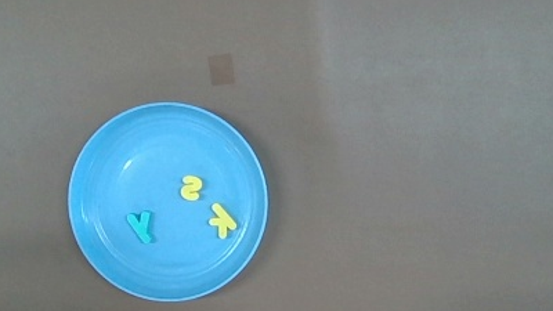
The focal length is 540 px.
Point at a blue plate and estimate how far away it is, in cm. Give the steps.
Position in the image: (169, 237)
Opposite edges: (69, 201), (267, 201)
Size in the image = 267 - 69 = 198 px
Physical size: about 19.6 cm
Distance from the camera = focal length * physical size / size in the image = 540 * 19.6 / 198 = 53.5 cm
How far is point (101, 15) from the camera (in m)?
0.536
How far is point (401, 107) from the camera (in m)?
0.538
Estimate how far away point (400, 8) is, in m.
0.529
